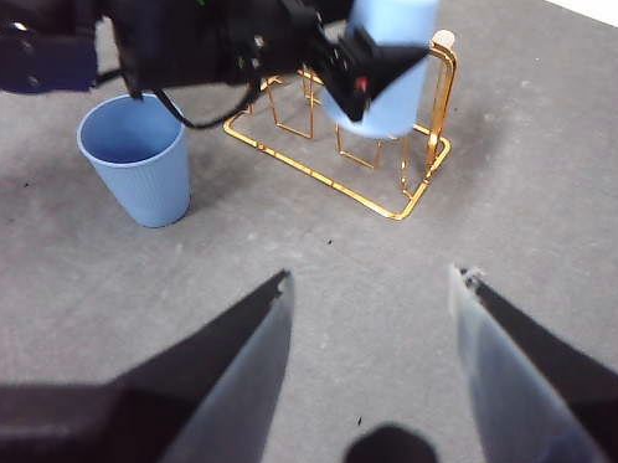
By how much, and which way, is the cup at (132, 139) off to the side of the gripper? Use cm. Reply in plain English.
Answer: The lateral move that lines the hand up with the cup at (132, 139) is 22.6 cm to the left.
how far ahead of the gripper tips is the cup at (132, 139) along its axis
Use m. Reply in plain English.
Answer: For the fingertips to be even with the cup at (132, 139), the arm must advance 0.369 m.
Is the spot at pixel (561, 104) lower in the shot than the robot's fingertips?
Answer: No.
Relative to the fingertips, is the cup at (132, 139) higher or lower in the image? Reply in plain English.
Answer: The cup at (132, 139) is higher in the image.
